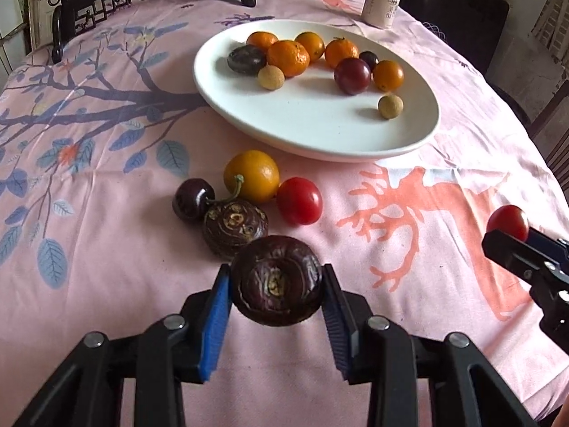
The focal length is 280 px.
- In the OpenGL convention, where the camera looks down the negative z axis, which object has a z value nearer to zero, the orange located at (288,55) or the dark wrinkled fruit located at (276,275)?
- the dark wrinkled fruit
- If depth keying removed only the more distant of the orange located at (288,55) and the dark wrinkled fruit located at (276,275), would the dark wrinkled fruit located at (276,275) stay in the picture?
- yes
